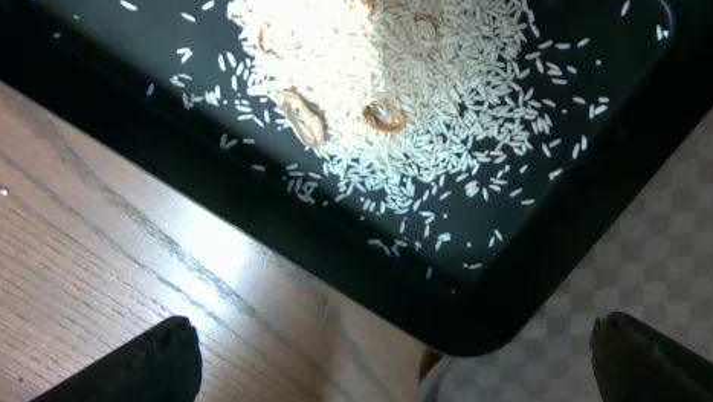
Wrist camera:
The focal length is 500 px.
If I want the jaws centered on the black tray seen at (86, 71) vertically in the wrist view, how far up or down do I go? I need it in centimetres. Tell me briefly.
Estimate: 1.6cm up.
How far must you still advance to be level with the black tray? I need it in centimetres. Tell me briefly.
The black tray: 13.5cm.
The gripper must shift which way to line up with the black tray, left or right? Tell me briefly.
Should be left.
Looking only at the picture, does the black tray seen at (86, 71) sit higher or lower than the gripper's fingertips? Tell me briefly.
The black tray seen at (86, 71) is higher in the picture.
